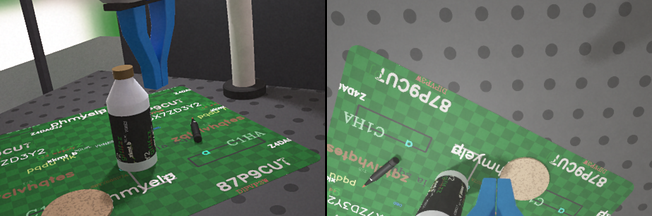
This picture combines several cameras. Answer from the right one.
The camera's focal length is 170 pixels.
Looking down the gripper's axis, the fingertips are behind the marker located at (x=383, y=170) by 6.1 inches.
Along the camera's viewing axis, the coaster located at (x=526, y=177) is 12.5 inches out.
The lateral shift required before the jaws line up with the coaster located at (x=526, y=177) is 2.0 inches right.
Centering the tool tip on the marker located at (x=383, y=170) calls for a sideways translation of 7.9 inches left.
